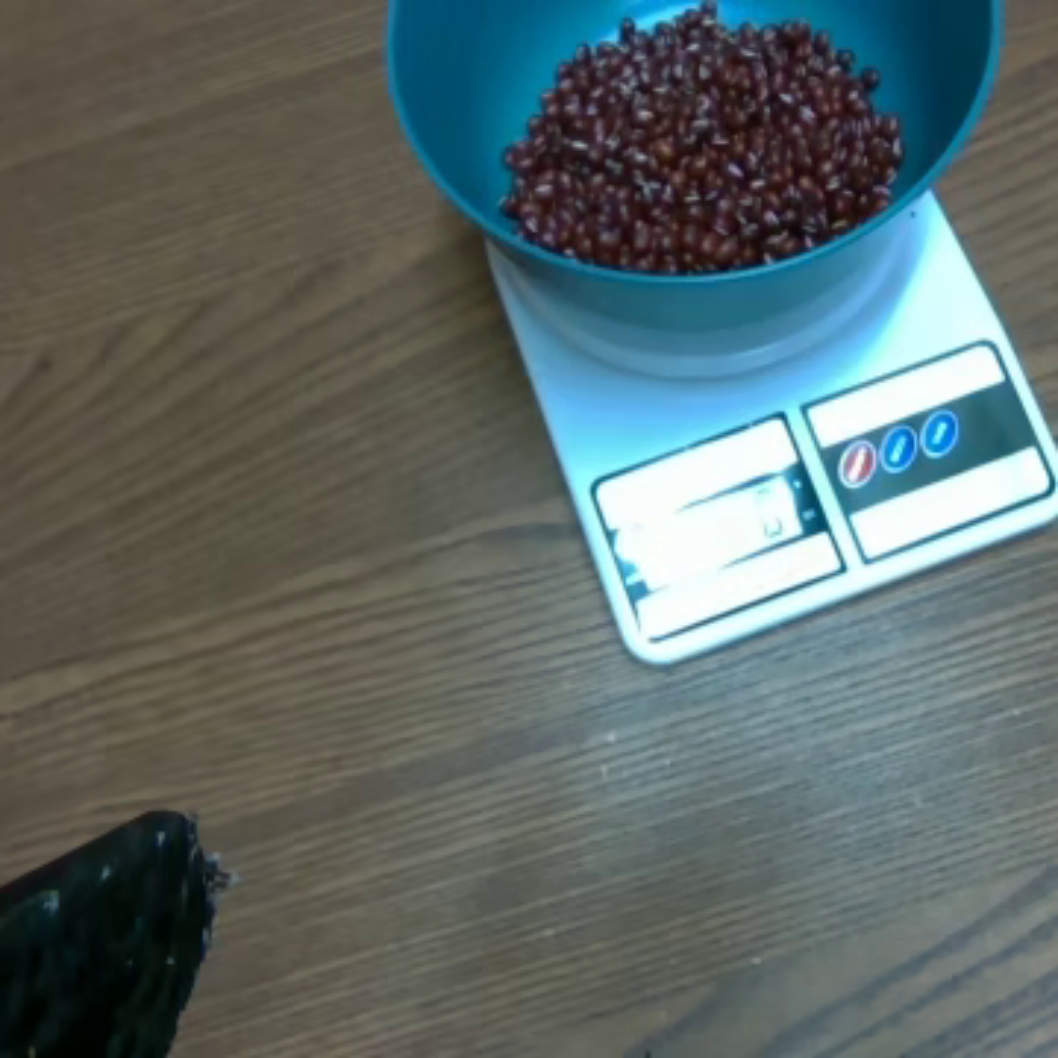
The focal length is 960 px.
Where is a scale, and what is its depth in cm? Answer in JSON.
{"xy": [803, 504], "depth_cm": 30.7}
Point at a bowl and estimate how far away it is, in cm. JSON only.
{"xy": [700, 177], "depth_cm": 29.3}
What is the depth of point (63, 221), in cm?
37.6
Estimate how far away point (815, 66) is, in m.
0.31
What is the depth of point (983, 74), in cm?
24.7
